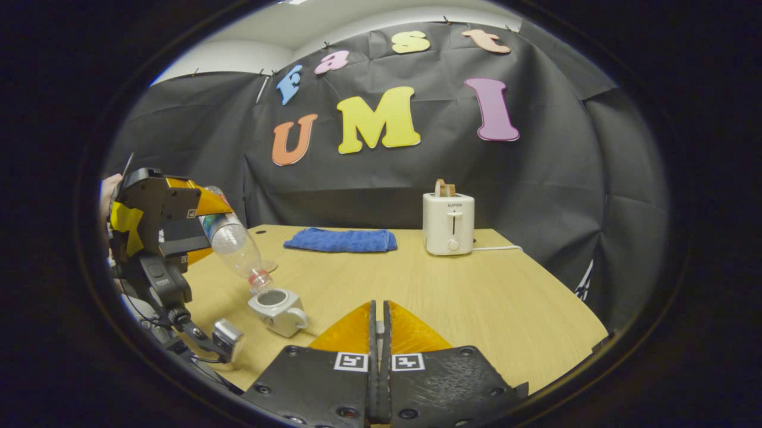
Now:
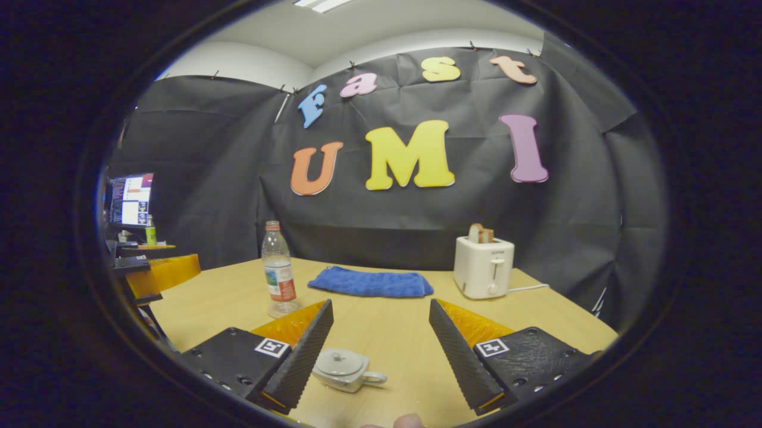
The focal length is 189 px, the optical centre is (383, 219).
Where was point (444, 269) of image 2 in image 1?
[415, 228]
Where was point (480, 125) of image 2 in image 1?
[447, 89]
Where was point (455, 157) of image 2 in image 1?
[422, 118]
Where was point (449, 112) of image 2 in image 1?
[416, 78]
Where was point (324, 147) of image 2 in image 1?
[300, 120]
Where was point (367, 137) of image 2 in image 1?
[338, 106]
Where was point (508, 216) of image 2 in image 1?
[477, 175]
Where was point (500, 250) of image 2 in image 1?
[457, 203]
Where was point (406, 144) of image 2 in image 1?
[374, 109]
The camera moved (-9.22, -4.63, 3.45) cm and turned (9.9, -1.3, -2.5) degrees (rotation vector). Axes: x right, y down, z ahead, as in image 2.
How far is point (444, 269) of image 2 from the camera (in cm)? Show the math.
In image 1: (415, 228)
Lens distortion: too large to triangulate
Estimated depth ~ 65.4 cm
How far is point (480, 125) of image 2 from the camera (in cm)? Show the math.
In image 1: (447, 89)
Lens distortion: too large to triangulate
Estimated depth ~ 55.9 cm
